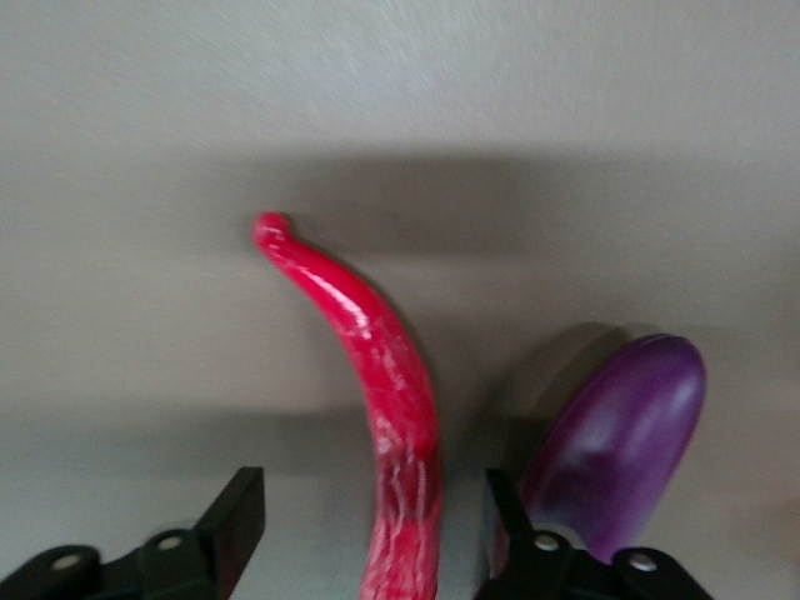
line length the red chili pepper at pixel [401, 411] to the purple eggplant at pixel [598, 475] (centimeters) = 6.4
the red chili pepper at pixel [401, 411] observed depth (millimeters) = 157
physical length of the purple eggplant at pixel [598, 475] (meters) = 0.069
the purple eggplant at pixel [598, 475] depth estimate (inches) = 5.8
